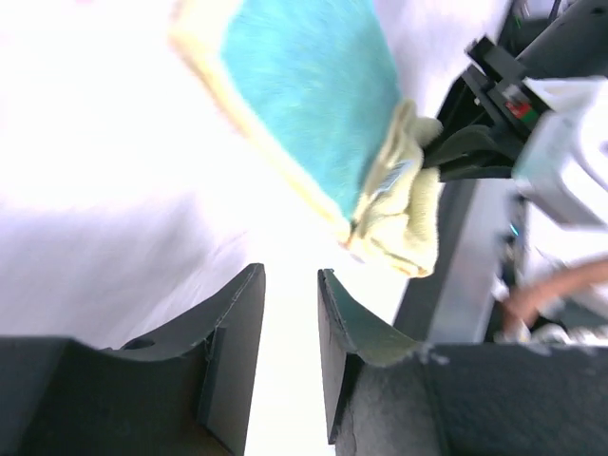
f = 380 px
Query: By how much, and which way, is the yellow towel at (395,214) off to the side of the gripper?
A: left 2.8 inches
B: right 2.8 inches
Result: B
Query: From fingertips to the teal towel at (311,66), what's the distance?
A: 5.0 inches
B: 0.7 inches
C: 1.4 inches
D: 2.6 inches
Result: A
Query: fingertips to the yellow towel at (395,214), forward component along the tool axis only?
A: 3.9 inches
B: 2.5 inches
C: 6.0 inches
D: 1.7 inches
Result: A
